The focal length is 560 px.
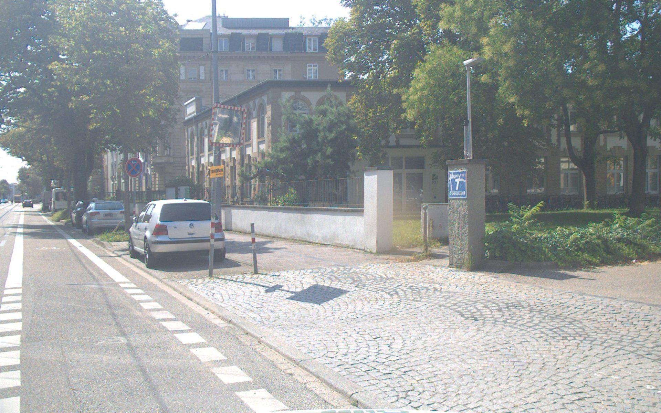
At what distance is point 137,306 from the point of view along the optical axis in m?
7.78

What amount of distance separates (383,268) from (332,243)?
435 centimetres

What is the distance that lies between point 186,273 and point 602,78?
11.1 metres

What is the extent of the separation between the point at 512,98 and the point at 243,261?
347 inches

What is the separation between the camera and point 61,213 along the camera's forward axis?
4782cm

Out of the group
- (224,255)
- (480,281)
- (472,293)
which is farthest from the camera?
(224,255)

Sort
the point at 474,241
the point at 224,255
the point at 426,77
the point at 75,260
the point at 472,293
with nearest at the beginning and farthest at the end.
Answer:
the point at 472,293 → the point at 474,241 → the point at 224,255 → the point at 75,260 → the point at 426,77

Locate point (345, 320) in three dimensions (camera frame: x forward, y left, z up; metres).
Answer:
(6.98, -0.12, -1.40)

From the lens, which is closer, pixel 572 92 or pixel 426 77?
pixel 572 92

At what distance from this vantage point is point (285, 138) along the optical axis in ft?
91.2

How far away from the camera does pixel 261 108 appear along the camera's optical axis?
3597 cm

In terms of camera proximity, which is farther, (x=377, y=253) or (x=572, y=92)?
(x=572, y=92)

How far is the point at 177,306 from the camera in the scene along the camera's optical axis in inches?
313

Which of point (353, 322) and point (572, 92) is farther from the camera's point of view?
point (572, 92)

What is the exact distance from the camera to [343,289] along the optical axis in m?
8.84

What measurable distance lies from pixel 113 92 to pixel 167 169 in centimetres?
4276

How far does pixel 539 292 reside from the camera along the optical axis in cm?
802

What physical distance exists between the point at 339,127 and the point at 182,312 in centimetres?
1981

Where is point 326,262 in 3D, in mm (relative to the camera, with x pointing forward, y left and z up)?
(11780, 192, -1206)

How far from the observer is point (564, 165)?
35.1 metres

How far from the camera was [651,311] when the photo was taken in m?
6.66

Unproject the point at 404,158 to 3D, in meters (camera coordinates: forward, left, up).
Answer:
(32.21, -3.99, 2.44)

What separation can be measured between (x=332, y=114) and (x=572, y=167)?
1699 cm
